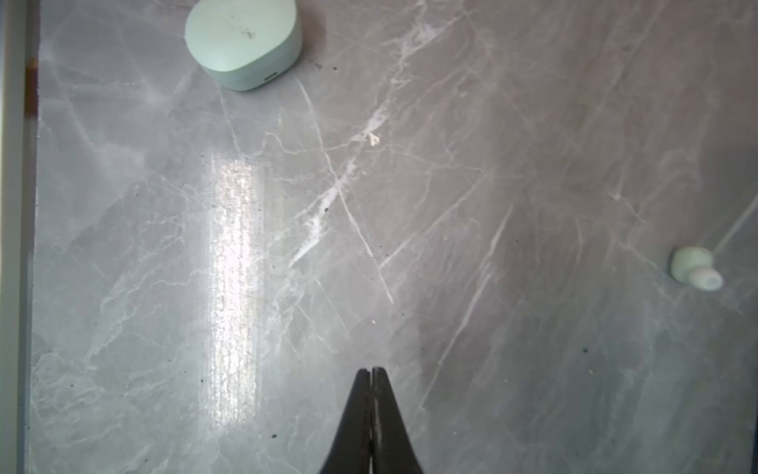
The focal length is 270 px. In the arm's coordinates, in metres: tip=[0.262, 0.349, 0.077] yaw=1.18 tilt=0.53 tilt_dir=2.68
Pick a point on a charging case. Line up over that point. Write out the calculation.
Charging case: at (243, 36)
Where the gripper would land: (363, 328)
Offset right in the image ≈ -0.061 m
Offset up in the image ≈ 0.145 m
Image right, in the arm's axes = (cos(yaw), sin(yaw)) = (cos(1.18), sin(1.18)) = (0.381, 0.925)
Image up, in the arm's axes = (-sin(yaw), cos(yaw)) = (-0.925, 0.381)
Move = offset right × image right + offset up × image up = -0.061 × (0.381, 0.925) + 0.145 × (-0.925, 0.381) = (-0.157, -0.001) m
Goal = tip + move = (0.262, 0.349) + (-0.157, -0.001) = (0.105, 0.348) m
Length of the move = √((-0.157)² + (-0.001)²) = 0.157 m
Lined up before moving (within 0.02 m)? 0.157 ≥ 0.02, so no
